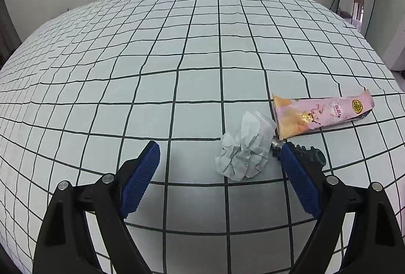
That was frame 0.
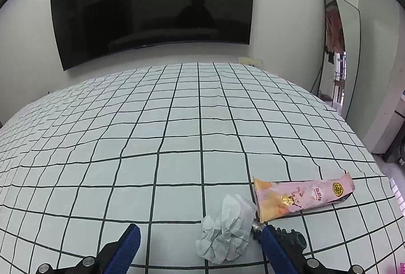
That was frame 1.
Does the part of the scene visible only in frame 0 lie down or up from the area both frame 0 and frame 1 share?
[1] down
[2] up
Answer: [1] down
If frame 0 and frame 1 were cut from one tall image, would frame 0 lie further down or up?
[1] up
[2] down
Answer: [2] down
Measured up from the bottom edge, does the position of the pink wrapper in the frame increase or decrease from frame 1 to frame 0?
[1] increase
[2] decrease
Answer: [1] increase
